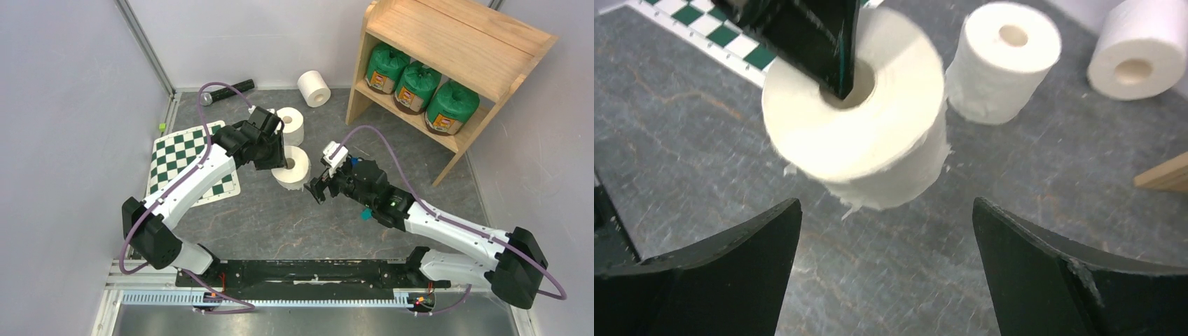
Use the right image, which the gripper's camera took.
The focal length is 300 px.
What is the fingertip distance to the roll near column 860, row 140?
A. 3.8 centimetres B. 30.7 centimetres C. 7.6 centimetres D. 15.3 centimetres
A
